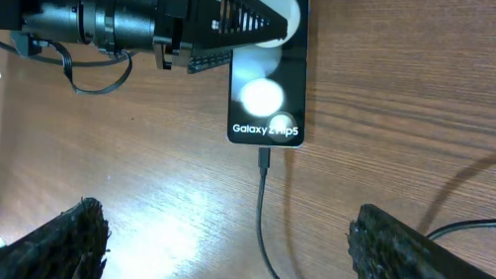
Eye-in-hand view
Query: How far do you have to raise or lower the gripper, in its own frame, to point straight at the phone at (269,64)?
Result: down: 24 mm
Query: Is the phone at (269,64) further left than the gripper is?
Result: no
